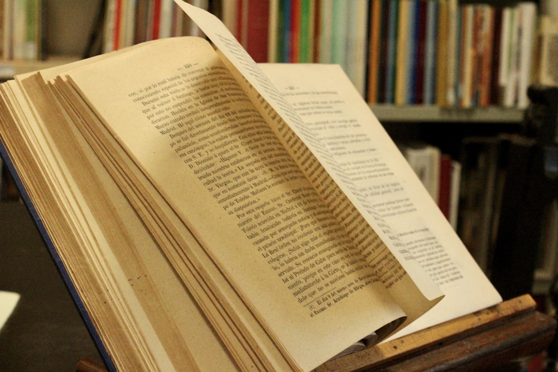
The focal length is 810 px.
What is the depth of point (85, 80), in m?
0.492
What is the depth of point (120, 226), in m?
0.481
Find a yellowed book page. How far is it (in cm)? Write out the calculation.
Location: (386, 184)
Edges: (297, 66), (478, 309)
Span in pixels = sqrt((478 - 297)^2 + (309 - 66)^2) = 303 px
Real span ≈ 21.5 cm
Distance = focal length * real span / span in pixels = 810 * 21.5 / 303 = 57.5 cm
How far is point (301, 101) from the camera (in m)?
0.579
